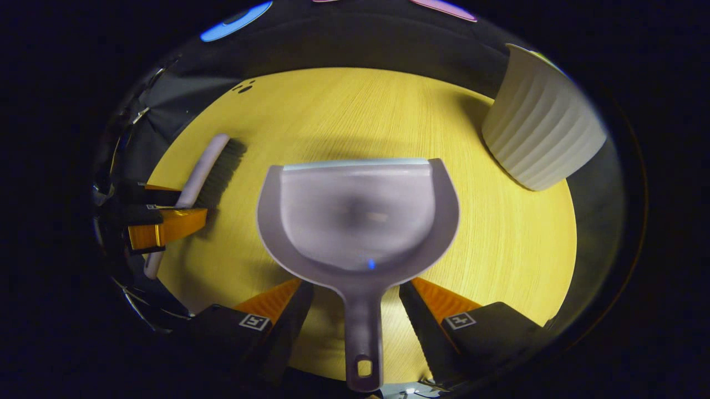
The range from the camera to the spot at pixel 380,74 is 0.277 m.
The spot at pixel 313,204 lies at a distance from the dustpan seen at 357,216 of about 0.037 m.
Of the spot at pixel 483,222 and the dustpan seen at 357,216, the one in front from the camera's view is the dustpan seen at 357,216.
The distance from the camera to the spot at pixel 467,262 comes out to 0.151 m.
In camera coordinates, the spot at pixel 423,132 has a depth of 0.215 m.
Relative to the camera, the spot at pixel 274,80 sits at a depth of 0.251 m.
